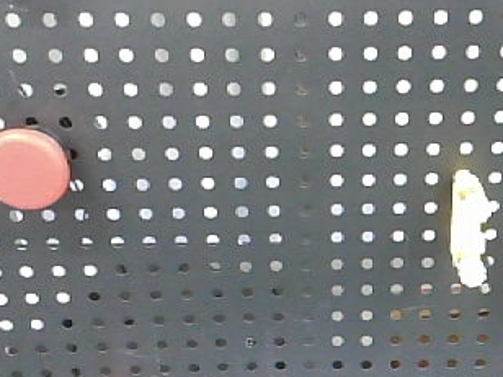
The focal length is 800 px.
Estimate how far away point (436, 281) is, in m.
0.424
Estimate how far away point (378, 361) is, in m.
0.445
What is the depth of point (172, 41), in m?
0.364
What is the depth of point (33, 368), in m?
0.439
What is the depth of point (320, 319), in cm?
43.4
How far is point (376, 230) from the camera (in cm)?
41.1
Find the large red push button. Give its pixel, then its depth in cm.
(25, 168), 36.4 cm
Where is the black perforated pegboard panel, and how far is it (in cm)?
(200, 239), 40.8 cm
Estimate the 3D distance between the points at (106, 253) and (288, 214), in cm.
9.4
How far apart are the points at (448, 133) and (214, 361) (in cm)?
17.7
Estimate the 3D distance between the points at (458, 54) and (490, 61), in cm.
1.6
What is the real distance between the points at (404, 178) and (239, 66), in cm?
9.7
